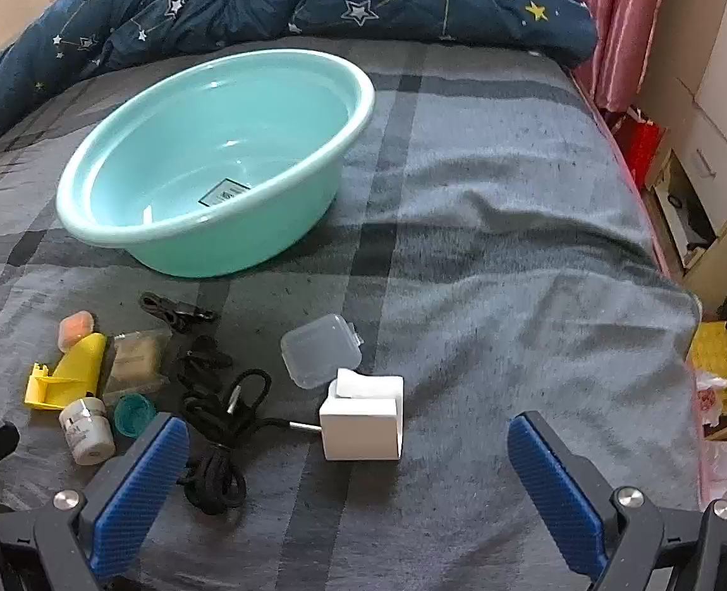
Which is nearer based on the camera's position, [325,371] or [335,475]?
[335,475]

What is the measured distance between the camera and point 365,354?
0.244 metres

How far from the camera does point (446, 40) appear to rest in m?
0.518

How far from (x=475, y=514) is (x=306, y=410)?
115 millimetres

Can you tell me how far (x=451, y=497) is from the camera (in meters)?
0.187

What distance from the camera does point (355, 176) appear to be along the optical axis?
1.126 feet

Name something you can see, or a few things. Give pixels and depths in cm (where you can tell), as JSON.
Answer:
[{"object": "white charger cube", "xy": [363, 418], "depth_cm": 18.4}, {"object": "turquoise basin", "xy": [131, 238], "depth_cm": 19.0}, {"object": "empty clear plastic case", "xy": [322, 350]}]

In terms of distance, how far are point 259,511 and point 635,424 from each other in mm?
228

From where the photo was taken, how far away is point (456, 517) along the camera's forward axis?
0.179 meters

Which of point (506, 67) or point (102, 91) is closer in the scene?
point (506, 67)

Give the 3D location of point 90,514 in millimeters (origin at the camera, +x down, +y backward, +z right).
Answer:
(46, -57, -57)

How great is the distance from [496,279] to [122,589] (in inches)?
13.07

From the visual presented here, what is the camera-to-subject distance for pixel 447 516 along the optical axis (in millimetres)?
180

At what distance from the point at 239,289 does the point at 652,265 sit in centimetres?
33.0

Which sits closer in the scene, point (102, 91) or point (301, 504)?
point (301, 504)

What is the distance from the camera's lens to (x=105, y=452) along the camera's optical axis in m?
0.201

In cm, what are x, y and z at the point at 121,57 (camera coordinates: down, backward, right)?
(-50.0, -57.9, -49.6)

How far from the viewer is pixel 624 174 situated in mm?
338
